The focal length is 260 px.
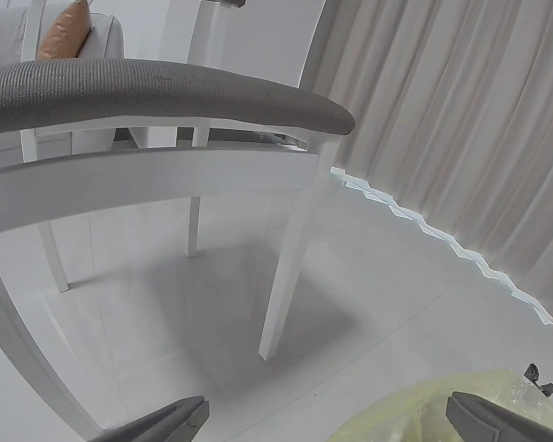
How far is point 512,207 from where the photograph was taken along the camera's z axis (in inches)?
38.56

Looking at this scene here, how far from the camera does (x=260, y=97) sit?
19.4cm

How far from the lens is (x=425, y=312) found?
67.7 cm

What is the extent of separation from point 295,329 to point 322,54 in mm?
2055

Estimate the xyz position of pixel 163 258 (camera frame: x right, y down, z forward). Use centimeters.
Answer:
(-30.0, 9.1, 67.9)

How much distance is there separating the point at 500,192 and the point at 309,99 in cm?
128.9

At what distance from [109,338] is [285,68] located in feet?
6.789

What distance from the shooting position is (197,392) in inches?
15.13

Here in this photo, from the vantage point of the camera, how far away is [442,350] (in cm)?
54.4

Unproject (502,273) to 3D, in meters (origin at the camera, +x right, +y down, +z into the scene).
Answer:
(1.122, 0.221, 1.005)

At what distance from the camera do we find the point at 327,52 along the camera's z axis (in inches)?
71.70

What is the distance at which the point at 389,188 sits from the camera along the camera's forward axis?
61.37 inches

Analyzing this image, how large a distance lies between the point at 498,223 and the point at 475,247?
18.0 cm

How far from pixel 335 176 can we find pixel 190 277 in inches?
54.54

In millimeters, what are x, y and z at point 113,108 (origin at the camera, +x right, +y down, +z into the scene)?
(-93, -66, 138)

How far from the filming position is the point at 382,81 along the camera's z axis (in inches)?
57.97

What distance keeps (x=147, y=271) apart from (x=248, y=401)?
408 mm

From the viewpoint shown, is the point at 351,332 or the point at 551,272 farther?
the point at 551,272

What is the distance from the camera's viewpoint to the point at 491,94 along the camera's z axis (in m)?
0.986

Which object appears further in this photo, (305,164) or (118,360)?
(118,360)

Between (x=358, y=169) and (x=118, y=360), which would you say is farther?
(x=358, y=169)

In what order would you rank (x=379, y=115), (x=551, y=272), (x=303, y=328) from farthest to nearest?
(x=379, y=115) → (x=551, y=272) → (x=303, y=328)

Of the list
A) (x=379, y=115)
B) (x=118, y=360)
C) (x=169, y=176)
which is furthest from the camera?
(x=379, y=115)
